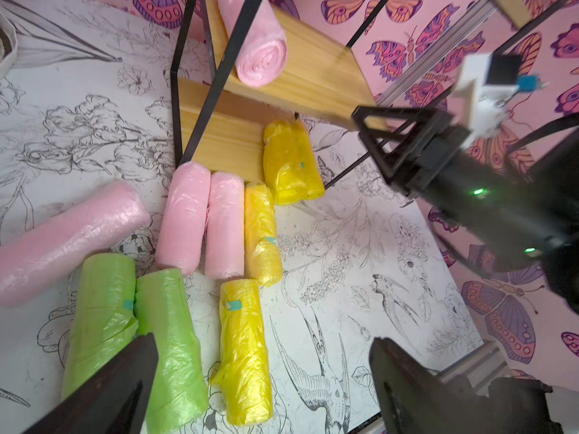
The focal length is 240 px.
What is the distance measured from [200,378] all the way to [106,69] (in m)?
0.44

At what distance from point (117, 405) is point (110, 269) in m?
0.20

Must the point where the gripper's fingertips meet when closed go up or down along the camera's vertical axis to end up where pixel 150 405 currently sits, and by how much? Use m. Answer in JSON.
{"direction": "down", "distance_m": 0.109}

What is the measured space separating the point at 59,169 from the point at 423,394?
1.254 feet

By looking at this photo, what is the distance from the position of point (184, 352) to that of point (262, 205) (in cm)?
20.2

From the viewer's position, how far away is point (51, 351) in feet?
0.67

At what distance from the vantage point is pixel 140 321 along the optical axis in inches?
8.92

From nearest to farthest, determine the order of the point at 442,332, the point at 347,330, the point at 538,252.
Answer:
the point at 538,252, the point at 347,330, the point at 442,332

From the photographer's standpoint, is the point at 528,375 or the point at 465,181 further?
the point at 528,375

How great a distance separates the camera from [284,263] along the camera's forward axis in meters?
0.40

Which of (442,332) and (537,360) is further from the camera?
(537,360)

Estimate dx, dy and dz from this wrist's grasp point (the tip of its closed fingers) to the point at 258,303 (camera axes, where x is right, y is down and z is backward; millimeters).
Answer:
(-30, 51, -203)

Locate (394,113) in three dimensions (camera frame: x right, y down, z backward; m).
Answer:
(0.101, -0.094, -0.247)

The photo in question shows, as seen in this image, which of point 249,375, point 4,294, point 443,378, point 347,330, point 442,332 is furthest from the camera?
point 442,332

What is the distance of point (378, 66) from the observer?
2.546 feet

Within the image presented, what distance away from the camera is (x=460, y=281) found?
0.73 m

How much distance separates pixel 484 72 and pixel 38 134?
49.2 centimetres

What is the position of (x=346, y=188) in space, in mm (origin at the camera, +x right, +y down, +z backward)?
(132, -64, -595)

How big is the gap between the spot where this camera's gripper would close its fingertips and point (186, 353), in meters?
0.18

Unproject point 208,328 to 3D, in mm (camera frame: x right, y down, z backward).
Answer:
(-102, 130, -296)

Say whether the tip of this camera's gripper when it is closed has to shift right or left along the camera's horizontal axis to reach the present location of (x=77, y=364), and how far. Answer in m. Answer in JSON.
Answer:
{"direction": "left", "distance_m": 0.164}

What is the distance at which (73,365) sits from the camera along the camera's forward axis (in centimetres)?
18.4

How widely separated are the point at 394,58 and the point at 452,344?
0.74m

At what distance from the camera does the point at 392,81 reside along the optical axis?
2.759ft

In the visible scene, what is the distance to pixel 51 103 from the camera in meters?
0.29

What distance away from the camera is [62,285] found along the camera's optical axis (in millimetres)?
228

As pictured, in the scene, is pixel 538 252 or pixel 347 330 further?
pixel 347 330
